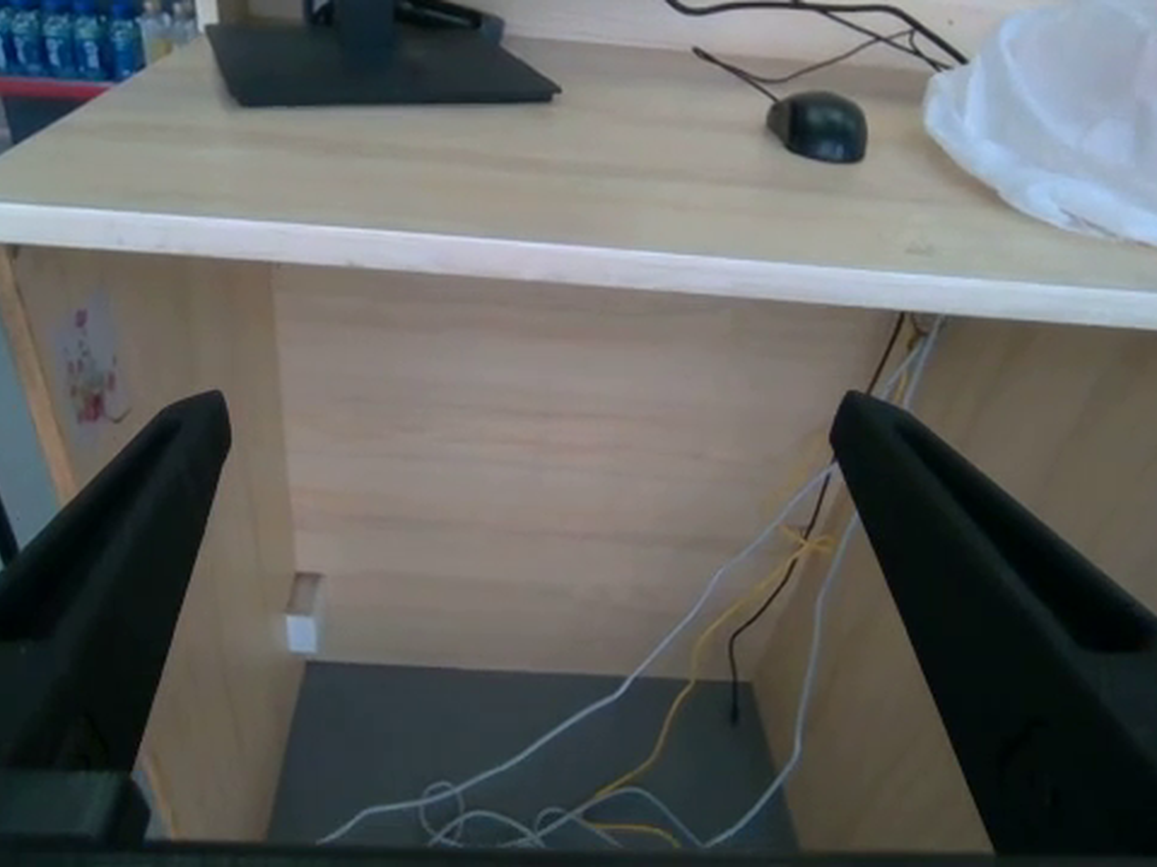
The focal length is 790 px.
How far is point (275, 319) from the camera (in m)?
0.896
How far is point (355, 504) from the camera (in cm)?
107.5
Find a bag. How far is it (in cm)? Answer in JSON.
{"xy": [1093, 111], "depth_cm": 41.6}
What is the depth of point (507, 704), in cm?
123.1
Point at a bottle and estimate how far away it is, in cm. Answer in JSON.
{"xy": [22, 34], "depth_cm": 158.7}
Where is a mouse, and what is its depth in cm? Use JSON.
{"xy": [813, 119], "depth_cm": 50.0}
